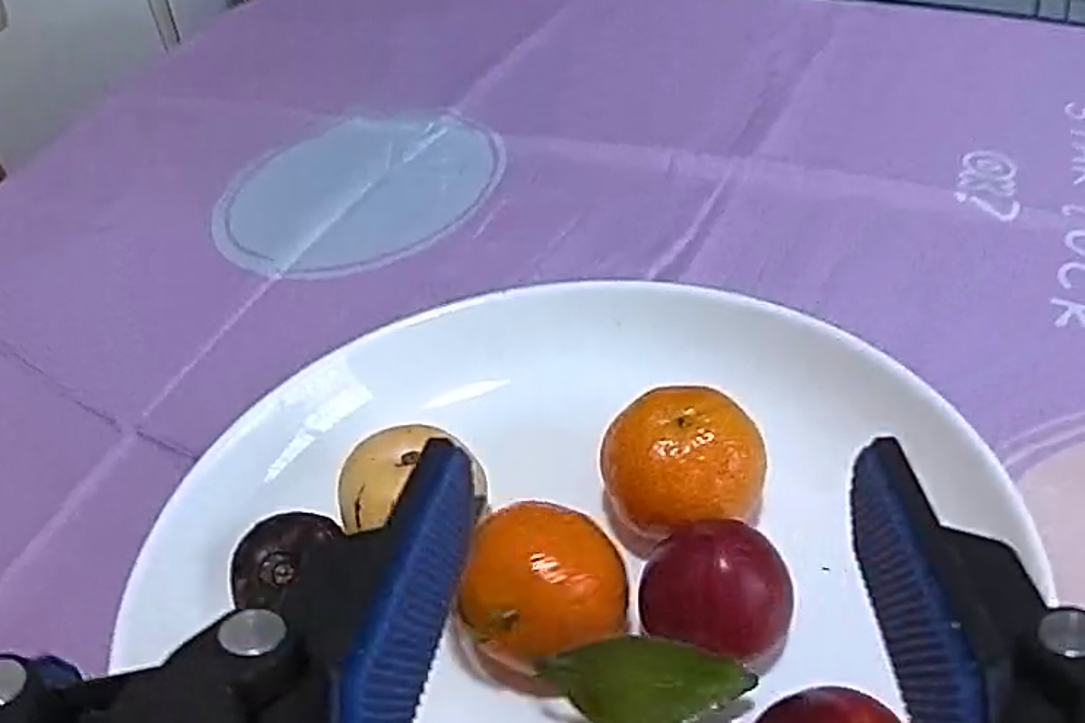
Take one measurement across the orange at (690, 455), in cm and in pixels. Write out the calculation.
True size ≈ 4.7 cm
Opposite edges: (603, 478), (761, 438)
Size in pixels = √((761 - 603)² + (478 - 438)²) = 163 px
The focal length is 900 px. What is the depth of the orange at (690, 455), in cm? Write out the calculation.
Distance = focal length × true size / size in pixels = 900 × 4.7 / 163 = 26.0 cm
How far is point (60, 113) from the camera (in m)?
1.260
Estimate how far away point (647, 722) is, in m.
0.186
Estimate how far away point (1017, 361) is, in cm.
32.3
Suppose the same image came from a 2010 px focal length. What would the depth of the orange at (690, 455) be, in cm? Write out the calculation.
Distance = focal length × true size / size in pixels = 2010 × 4.7 / 163 = 58.0 cm
